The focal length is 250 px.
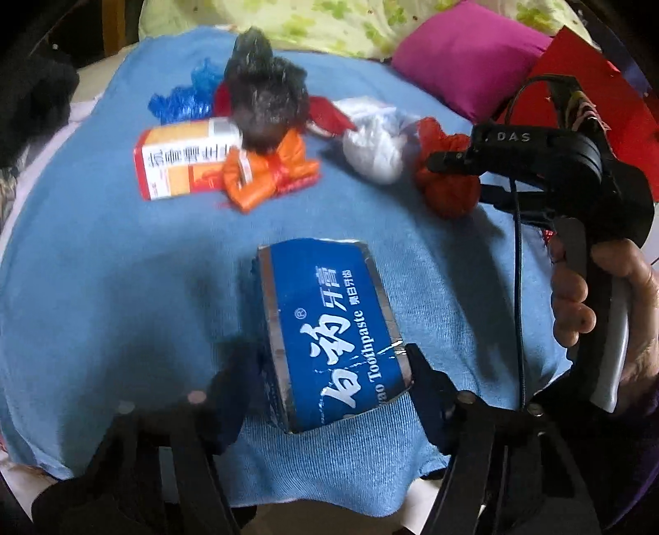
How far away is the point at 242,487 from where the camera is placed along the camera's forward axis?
9.0cm

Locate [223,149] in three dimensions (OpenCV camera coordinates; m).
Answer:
(-0.073, -0.092, 0.147)

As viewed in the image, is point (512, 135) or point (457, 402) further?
point (512, 135)

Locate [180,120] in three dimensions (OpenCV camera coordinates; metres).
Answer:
(-0.126, -0.138, 0.155)

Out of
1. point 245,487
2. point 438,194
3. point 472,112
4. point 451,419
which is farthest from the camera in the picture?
point 472,112

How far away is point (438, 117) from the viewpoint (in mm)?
296

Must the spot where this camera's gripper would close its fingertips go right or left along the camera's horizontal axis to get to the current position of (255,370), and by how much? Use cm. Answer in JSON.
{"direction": "left", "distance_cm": 3.0}

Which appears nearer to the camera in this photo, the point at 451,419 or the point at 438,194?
the point at 451,419

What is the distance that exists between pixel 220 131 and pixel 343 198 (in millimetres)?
103

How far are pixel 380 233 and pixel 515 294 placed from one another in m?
0.121

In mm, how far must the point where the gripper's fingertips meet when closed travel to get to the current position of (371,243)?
74

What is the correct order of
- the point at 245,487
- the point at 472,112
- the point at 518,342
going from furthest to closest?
the point at 472,112 > the point at 518,342 > the point at 245,487

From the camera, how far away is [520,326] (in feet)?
0.494

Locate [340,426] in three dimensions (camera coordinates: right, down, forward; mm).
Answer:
(5, 71, 111)

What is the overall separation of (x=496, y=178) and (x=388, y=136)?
0.185m

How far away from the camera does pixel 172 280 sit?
0.133 metres

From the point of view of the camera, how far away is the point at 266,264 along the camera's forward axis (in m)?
0.103

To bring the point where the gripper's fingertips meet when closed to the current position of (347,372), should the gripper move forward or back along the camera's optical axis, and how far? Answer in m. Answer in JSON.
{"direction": "back", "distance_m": 0.044}

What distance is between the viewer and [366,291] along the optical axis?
10.6 cm

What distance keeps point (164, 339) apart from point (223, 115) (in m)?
0.173

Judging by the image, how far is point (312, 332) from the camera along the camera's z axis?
3.59 inches

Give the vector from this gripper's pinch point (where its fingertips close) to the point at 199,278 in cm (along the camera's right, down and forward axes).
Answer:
(-7.6, -3.7, 0.5)

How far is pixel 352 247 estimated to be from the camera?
11.8 cm

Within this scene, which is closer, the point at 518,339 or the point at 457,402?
the point at 457,402

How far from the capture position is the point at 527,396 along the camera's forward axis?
13.0 centimetres

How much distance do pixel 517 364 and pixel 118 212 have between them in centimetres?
33.2

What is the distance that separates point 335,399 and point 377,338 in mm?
29
